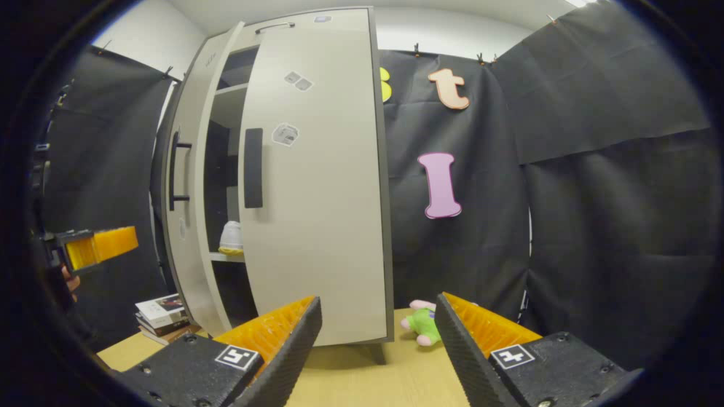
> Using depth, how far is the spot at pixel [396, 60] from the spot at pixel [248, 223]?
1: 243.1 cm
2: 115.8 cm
2
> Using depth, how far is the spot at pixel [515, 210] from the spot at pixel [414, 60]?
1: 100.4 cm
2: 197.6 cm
1
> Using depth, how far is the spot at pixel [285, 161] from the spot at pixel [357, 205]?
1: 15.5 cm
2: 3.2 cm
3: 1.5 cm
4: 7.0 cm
1
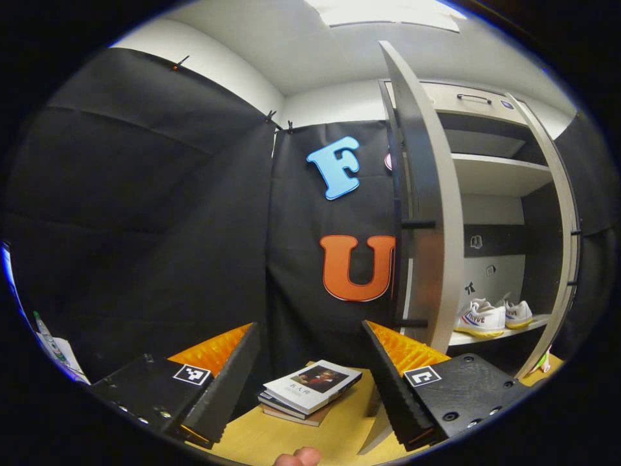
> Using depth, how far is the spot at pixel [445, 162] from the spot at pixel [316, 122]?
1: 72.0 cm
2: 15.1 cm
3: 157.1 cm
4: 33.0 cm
3
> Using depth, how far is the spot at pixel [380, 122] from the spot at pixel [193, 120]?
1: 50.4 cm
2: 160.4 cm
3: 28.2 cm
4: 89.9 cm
4
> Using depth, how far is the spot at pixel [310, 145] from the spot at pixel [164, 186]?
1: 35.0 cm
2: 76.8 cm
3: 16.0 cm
2
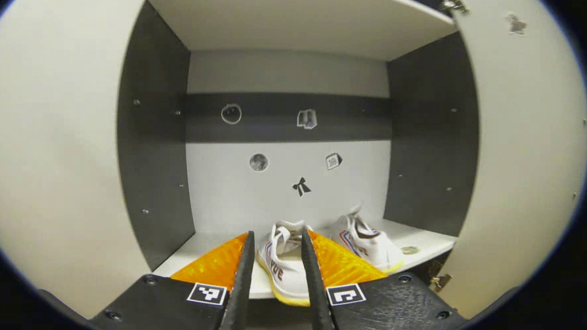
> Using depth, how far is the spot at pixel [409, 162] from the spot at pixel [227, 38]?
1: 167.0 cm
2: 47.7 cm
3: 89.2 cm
2
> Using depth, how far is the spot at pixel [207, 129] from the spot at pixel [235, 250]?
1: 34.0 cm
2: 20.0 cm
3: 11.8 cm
1
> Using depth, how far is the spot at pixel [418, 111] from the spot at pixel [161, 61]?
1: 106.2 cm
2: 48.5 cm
2
